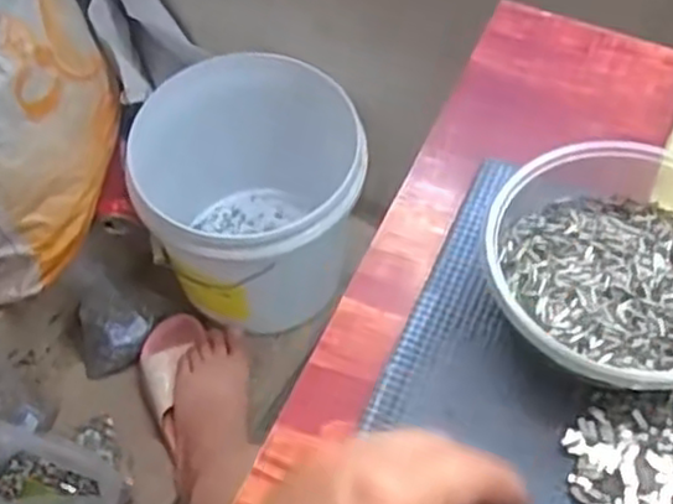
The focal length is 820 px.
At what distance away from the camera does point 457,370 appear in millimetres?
373

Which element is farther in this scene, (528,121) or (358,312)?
(528,121)

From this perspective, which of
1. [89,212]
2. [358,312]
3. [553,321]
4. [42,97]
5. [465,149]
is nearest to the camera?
[553,321]

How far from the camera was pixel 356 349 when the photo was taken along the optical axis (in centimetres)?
38.4

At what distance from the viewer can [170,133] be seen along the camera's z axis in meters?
1.006

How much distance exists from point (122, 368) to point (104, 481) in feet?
0.596

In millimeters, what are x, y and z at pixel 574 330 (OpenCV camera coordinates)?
(97, 33, 356)

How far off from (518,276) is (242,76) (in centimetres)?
73.0

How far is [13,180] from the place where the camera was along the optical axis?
2.755 feet

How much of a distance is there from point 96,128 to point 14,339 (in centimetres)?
29.4

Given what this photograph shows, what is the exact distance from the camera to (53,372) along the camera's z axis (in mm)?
1070

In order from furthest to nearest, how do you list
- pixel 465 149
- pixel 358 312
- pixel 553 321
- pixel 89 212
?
pixel 89 212, pixel 465 149, pixel 358 312, pixel 553 321

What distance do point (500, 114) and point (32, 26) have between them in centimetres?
54.4

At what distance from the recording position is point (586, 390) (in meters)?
0.365

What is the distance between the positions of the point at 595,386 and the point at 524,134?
0.157 metres

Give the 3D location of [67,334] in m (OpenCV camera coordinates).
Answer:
(-0.366, 0.113, 1.072)

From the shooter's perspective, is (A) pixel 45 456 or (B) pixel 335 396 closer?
(B) pixel 335 396

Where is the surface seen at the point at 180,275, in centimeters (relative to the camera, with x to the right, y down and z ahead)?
(-21.5, 3.2, 110.2)

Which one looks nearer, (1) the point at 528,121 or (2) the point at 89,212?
(1) the point at 528,121

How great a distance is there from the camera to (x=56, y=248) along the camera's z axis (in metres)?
0.904

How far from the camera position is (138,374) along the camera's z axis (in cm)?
104.3

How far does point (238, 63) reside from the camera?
102.1 cm
